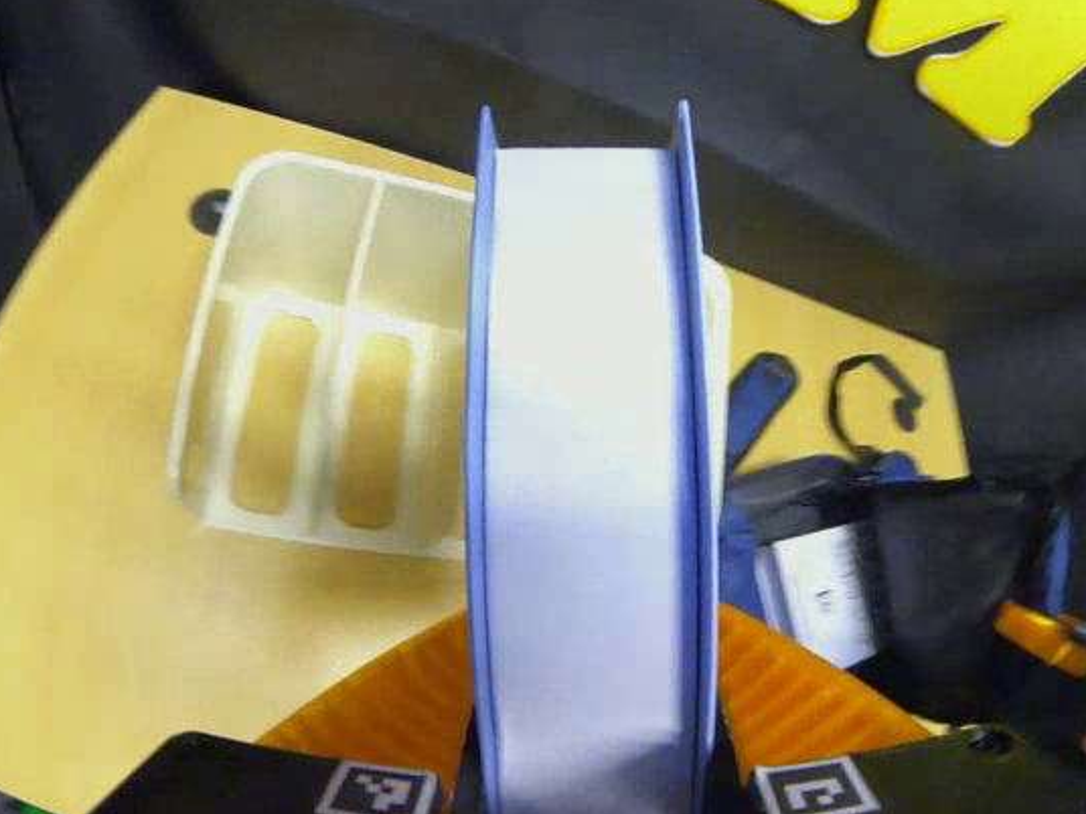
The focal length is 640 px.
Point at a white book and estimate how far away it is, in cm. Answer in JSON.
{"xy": [590, 405], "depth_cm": 11.6}
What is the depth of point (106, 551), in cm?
31.0
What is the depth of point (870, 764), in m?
0.07
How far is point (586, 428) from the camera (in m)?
0.11
